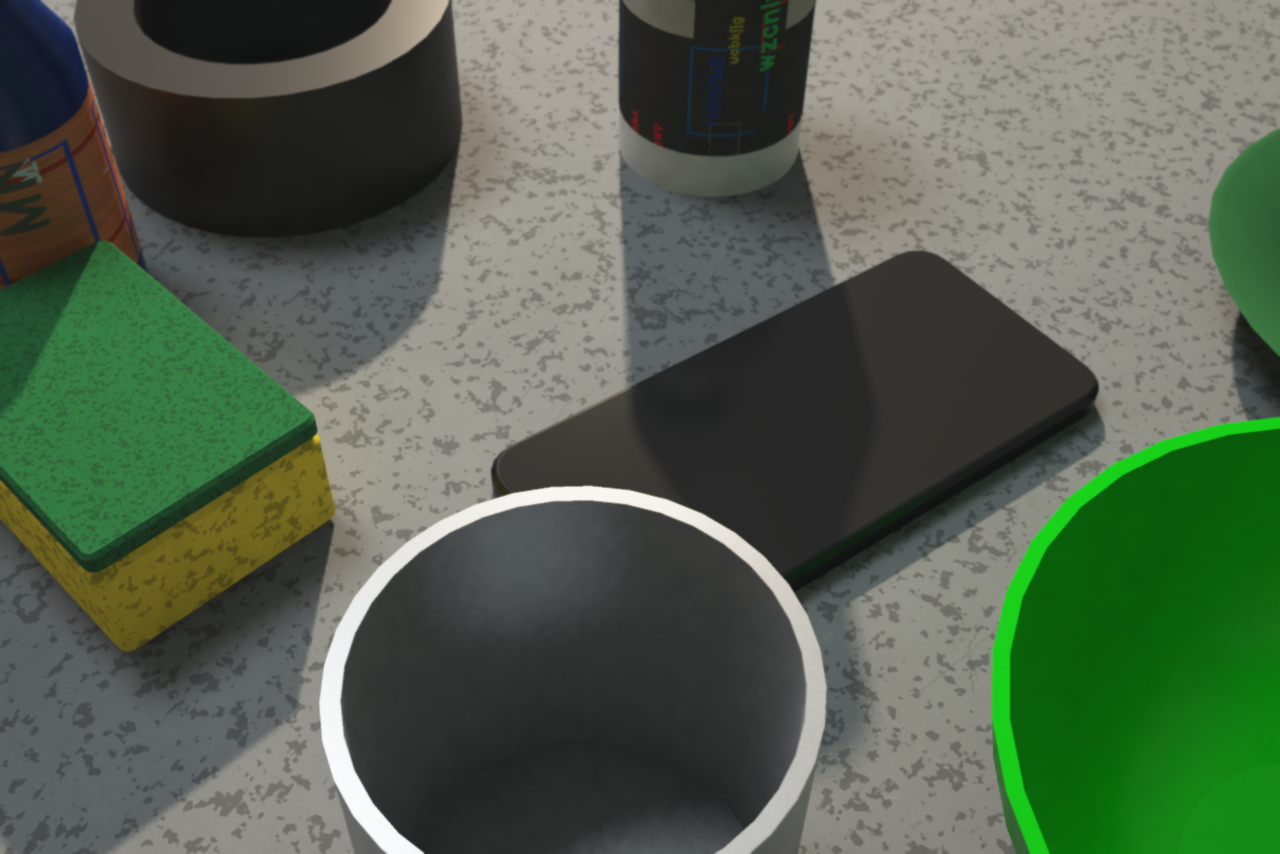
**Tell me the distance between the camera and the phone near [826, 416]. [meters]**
0.357

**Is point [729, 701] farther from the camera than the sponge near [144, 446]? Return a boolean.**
False

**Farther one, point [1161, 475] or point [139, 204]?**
point [139, 204]

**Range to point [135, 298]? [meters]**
0.343

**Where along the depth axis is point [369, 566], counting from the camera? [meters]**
0.332

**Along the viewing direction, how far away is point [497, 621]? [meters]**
0.259

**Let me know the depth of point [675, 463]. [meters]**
0.345

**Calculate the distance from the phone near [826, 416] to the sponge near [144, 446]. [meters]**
0.163

